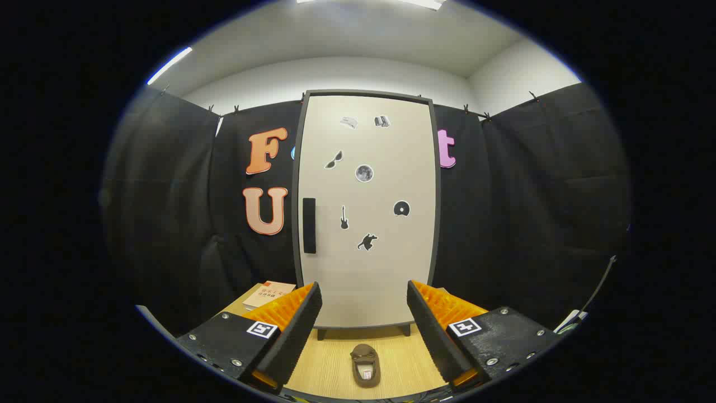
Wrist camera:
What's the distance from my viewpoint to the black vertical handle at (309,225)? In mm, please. Looks like 402 mm.
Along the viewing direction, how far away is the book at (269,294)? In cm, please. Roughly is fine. Roughly 62 cm.
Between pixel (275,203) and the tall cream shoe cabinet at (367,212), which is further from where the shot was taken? That would be pixel (275,203).
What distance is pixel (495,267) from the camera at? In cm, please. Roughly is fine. I'd estimate 87 cm.
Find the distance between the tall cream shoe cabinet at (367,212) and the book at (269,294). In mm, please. 604 mm or so.
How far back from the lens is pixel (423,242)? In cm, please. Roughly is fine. Depth: 44 cm.
